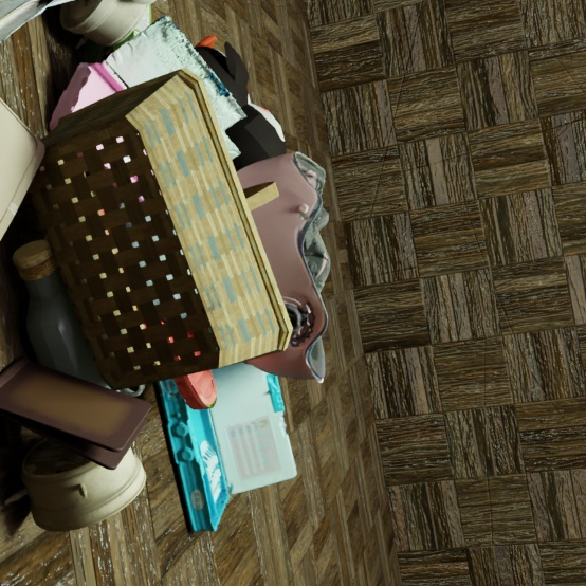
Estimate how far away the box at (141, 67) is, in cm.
100.5
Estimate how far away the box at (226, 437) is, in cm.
114.8
